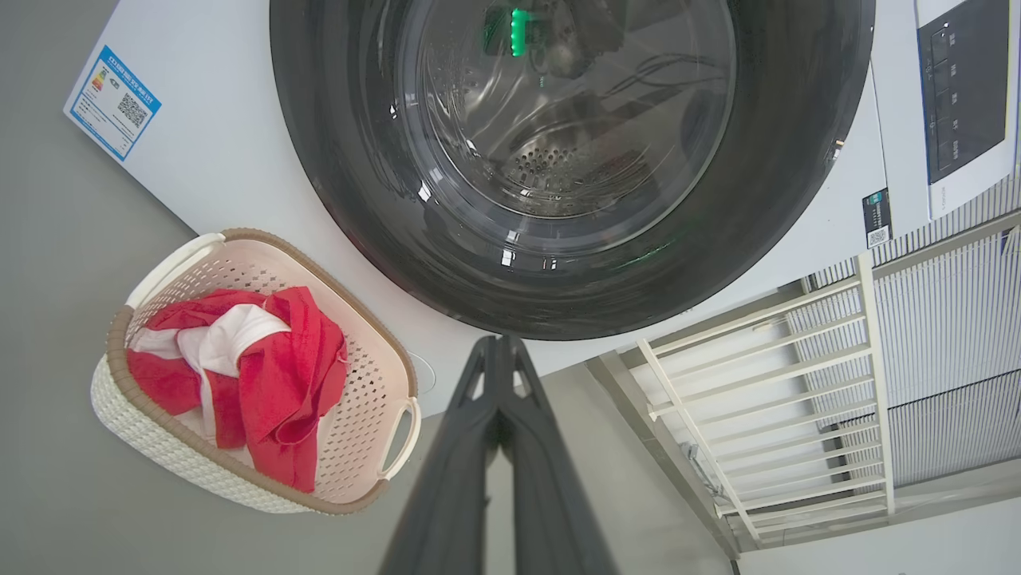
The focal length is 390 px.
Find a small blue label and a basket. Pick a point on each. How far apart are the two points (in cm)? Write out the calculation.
Small blue label: pixel (115, 109), depth ≈ 37.6 cm
Basket: pixel (164, 438), depth ≈ 31.4 cm
Offset across the image ≈ 34.2 cm
Depth offset = 37.6 - 31.4 = 6.2 cm
Distance = √(offset across the image² + depth offset²) = √(34.2² + 6.2²) = 34.8 cm
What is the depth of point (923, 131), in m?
0.31
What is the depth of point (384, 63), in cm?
35.1
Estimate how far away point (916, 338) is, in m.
1.41
